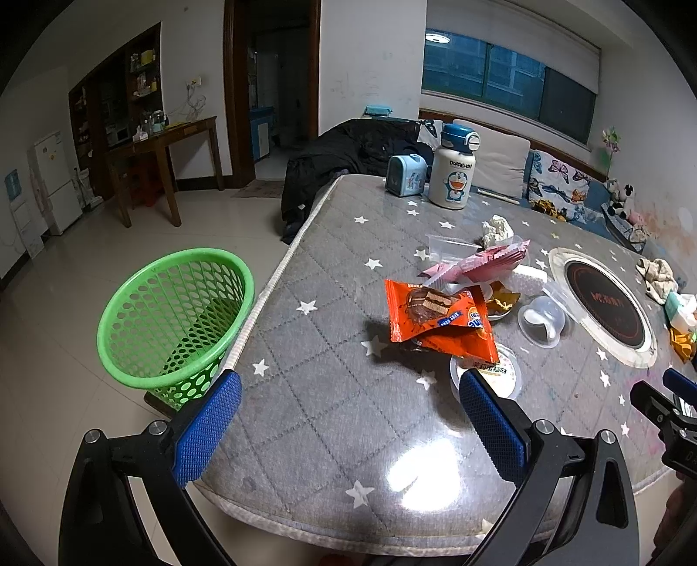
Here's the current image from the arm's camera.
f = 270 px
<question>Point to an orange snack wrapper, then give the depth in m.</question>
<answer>[438, 320], 0.2 m</answer>
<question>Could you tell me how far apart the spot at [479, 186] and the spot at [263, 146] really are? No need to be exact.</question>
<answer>2.7 m</answer>
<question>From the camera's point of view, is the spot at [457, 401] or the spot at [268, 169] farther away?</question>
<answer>the spot at [268, 169]</answer>
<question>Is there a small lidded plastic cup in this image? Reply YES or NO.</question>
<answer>YES</answer>
